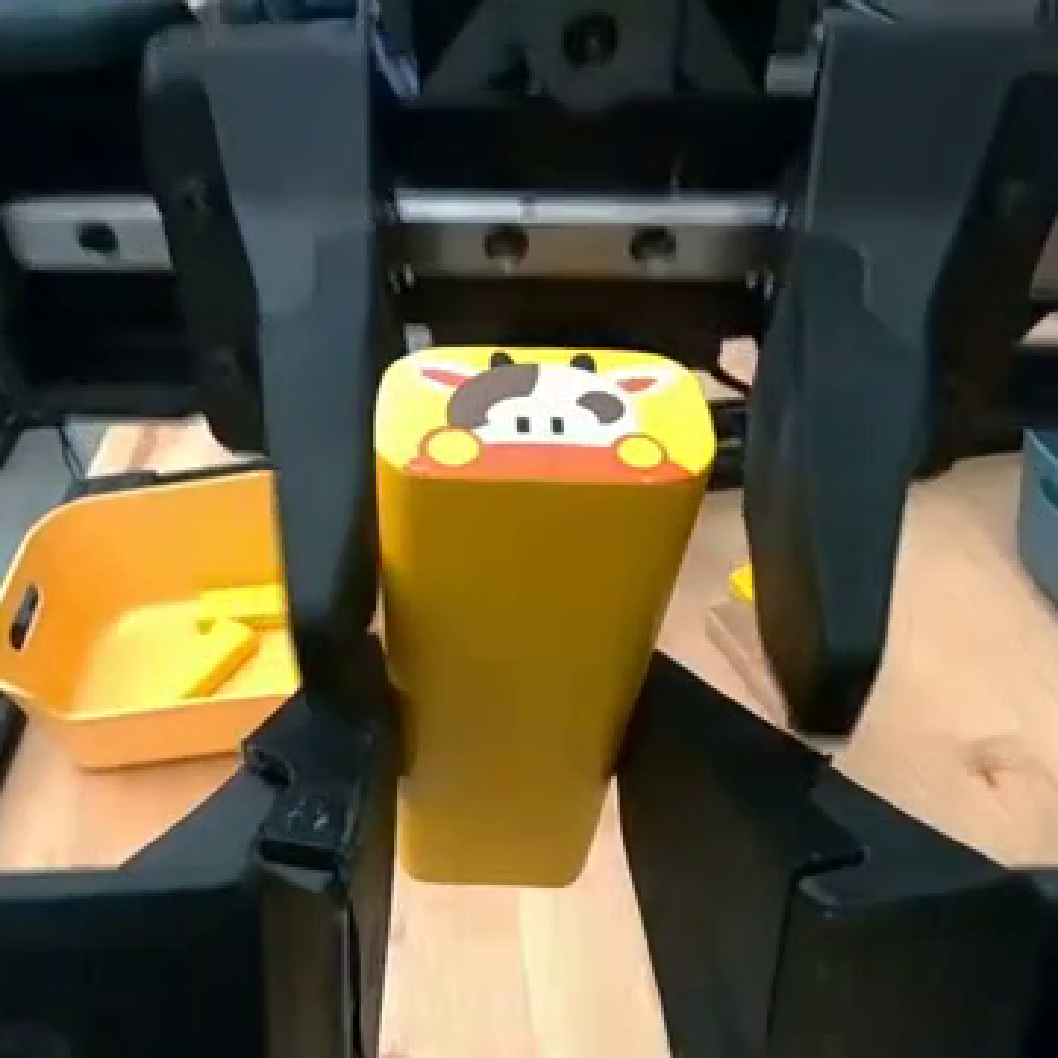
Can you see whether the yellow block near (545, 442) or the yellow tray is farther from the camera?
Answer:
the yellow tray
To pick up the yellow block near (545, 442), how wide is it across (millimeters)?
Answer:
24 millimetres
